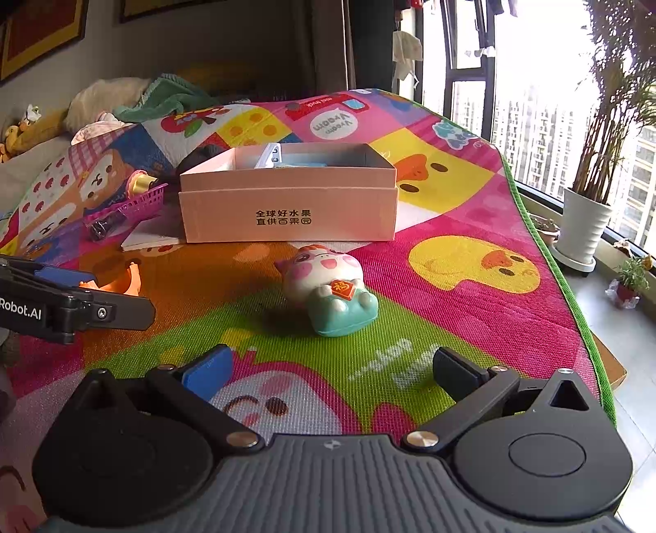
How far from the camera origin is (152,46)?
2.856 feet

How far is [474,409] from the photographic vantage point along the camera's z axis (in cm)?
6.8

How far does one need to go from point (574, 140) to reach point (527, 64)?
2.470 ft

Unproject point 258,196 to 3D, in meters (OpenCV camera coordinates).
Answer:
(-0.064, -0.069, 0.253)

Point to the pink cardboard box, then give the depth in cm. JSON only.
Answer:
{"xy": [287, 205], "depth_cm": 25.8}

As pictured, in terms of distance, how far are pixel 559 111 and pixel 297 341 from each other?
2.601 m

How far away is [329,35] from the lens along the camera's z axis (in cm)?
66.7

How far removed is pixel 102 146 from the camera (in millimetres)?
480

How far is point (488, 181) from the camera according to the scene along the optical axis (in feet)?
1.412

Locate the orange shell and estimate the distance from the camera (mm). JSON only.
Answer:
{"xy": [123, 281], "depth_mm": 178}

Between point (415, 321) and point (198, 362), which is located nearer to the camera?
point (198, 362)

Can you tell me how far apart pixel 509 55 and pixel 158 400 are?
2.986 m

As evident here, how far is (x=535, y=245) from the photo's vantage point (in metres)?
0.282

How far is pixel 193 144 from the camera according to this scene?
18.35 inches

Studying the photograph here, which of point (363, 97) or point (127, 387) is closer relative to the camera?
point (127, 387)

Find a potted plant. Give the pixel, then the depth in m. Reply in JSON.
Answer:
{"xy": [584, 230], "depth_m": 1.173}

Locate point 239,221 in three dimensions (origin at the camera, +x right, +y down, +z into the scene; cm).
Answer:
(-8.3, -5.0, 26.4)

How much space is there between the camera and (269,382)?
14.2 centimetres

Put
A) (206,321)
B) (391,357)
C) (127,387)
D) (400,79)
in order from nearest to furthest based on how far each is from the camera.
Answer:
(127,387) → (391,357) → (206,321) → (400,79)

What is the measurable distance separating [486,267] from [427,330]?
0.368 feet
